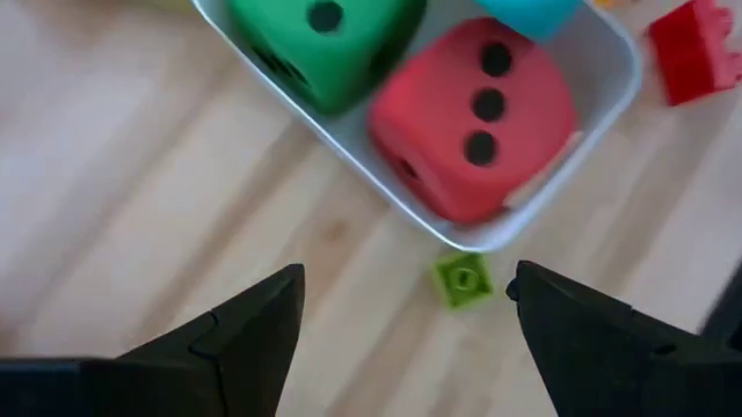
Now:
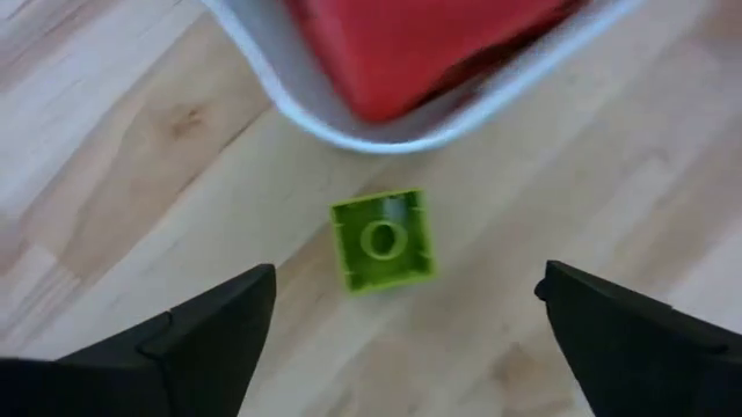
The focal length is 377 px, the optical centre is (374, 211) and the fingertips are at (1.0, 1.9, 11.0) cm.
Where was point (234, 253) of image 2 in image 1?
[375, 299]
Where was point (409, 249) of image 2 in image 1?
[477, 281]
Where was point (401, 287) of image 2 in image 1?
[476, 303]
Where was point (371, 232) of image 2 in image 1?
[456, 275]
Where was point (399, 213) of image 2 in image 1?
[470, 264]
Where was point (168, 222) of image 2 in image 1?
[337, 288]
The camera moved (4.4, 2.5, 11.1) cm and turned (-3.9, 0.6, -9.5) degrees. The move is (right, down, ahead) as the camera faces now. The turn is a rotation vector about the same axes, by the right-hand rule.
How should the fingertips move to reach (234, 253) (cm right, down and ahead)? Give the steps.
Match in image 1: (375, 299)
Lens distortion: small
Without the rotation = (375, 299) rotated by (3.9, -0.6, 9.5) degrees = (359, 271)
Disparity in x = 359 − 234 = 125 px
Pixels from centre = 359 − 374 = -15 px
Depth = (focal length × move right − pixels from centre × move ahead) / disparity = (377 × 4.4 − (-15) × 11.1) / 125 = (1658.8 − (-166.5)) / 125 = 1825.3 / 125 = 14.6 cm
Right of the camera = (x − centre x) × depth / focal length = (234 − 374) × 14.6 / 377 = -5.4 cm
Down from the camera = (y − centre y) × depth / focal length = (253 − 211) × 14.6 / 377 = 1.6 cm
Offset = (right, down, depth) − fingertips = (-5.4, 1.6, 14.6) − (1.0, 1.9, 11.0) = (-6.4, -0.3, 3.6) cm
Would the fingertips close on that exact spot? no
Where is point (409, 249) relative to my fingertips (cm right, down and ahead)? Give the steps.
Match in image 1: (477, 281)
Lens distortion: small
Without the rotation = (477, 281) rotated by (3.9, -0.6, 9.5) degrees = (461, 270)
Disparity in x = 461 − 409 = 52 px
Pixels from centre = 461 − 374 = 87 px
Depth = (focal length × move right − pixels from centre × move ahead) / disparity = (377 × 4.4 − 87 × 11.1) / 52 = (1658.8 − 965.7) / 52 = 693.1 / 52 = 13.3 cm
Right of the camera = (x − centre x) × depth / focal length = (409 − 374) × 13.3 / 377 = 1.2 cm
Down from the camera = (y − centre y) × depth / focal length = (249 − 211) × 13.3 / 377 = 1.3 cm
Offset = (right, down, depth) − fingertips = (1.2, 1.3, 13.3) − (1.0, 1.9, 11.0) = (0.2, -0.6, 2.3) cm
Would the fingertips close on that exact spot? no
